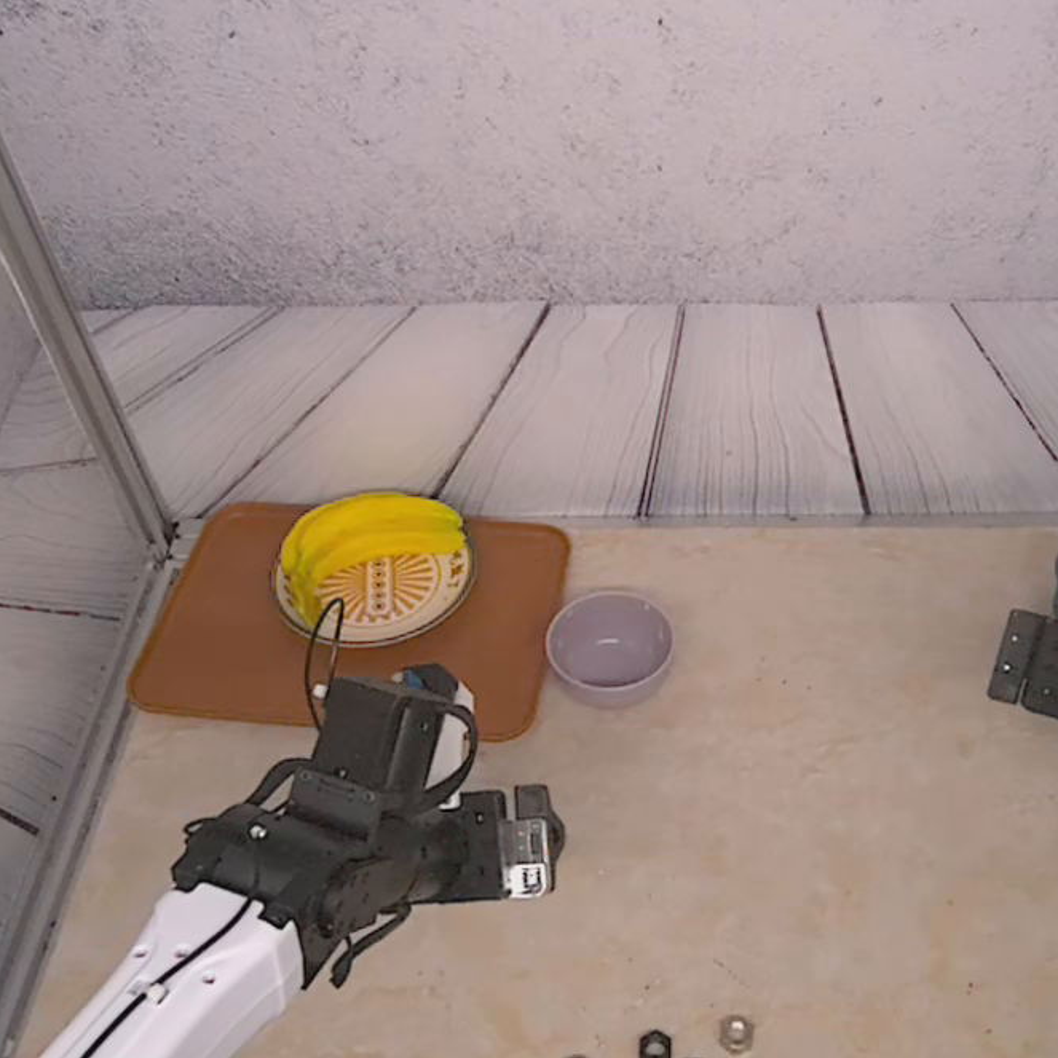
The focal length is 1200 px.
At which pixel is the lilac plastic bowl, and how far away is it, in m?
(605, 648), 1.090 m
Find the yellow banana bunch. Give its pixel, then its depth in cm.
(323, 536), 115.1 cm
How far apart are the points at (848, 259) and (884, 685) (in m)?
0.382
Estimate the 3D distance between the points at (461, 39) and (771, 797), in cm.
65.0
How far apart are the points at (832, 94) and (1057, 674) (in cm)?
47.8
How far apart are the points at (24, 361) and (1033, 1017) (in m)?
0.989
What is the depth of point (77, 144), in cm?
96.0
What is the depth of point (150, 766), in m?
1.062
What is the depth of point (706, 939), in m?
0.938
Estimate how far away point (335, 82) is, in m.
0.926
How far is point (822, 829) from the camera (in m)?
1.012
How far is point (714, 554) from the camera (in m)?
1.216
